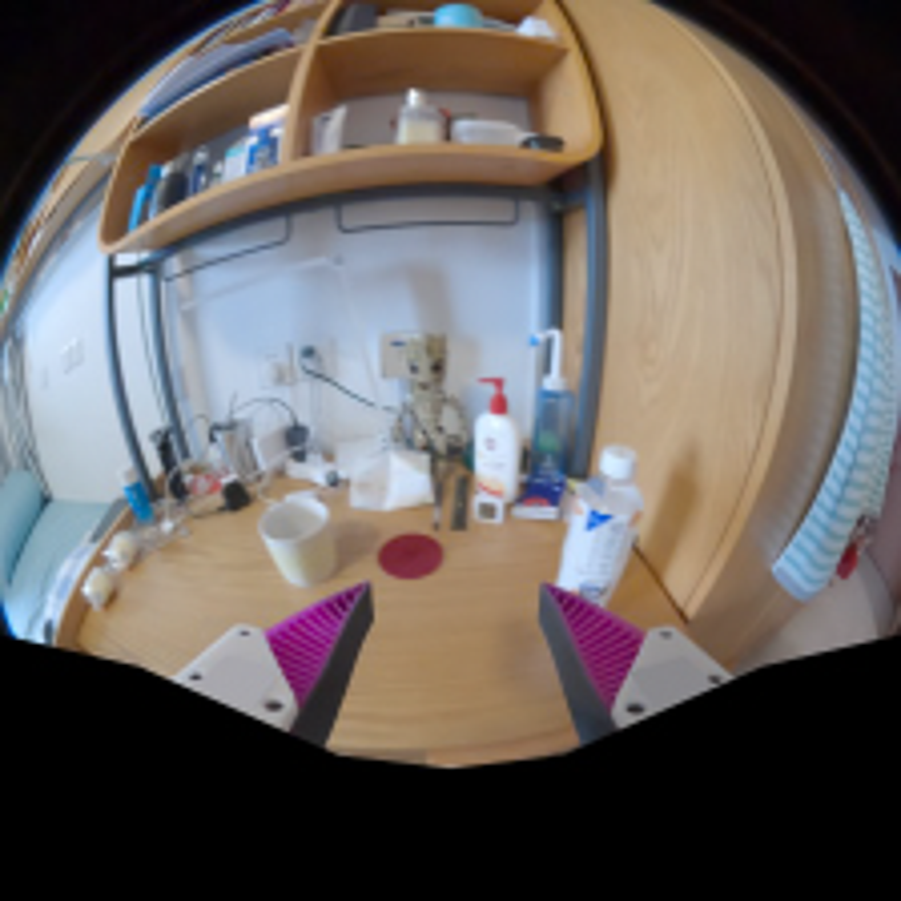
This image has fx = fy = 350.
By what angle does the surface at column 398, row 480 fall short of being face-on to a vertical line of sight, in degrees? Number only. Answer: 62
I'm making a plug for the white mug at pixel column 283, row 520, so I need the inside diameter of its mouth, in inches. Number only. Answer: 3.3
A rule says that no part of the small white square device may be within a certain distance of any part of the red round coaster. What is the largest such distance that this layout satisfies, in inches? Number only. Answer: 3.1
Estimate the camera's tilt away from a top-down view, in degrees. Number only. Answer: 62
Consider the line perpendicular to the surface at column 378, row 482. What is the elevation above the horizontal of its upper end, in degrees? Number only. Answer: 26
